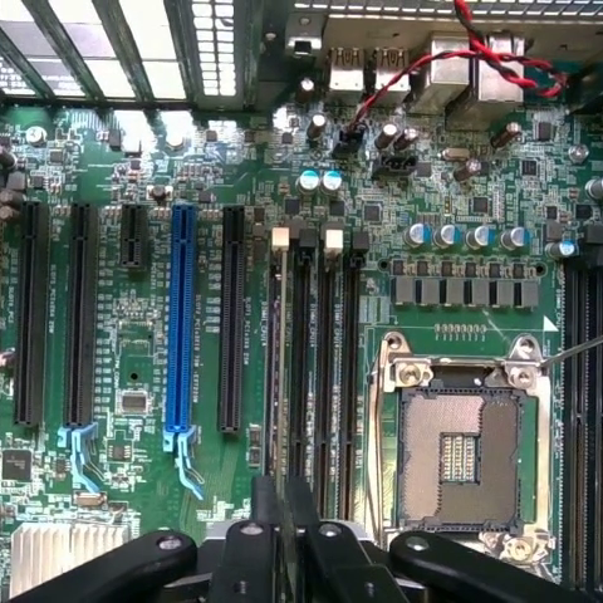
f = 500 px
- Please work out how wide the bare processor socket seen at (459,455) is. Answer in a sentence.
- The bare processor socket seen at (459,455) measures 4.9 cm across.
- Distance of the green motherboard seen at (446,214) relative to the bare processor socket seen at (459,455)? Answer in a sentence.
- Between the bare processor socket seen at (459,455) and the green motherboard seen at (446,214), the distance is 10.1 cm.
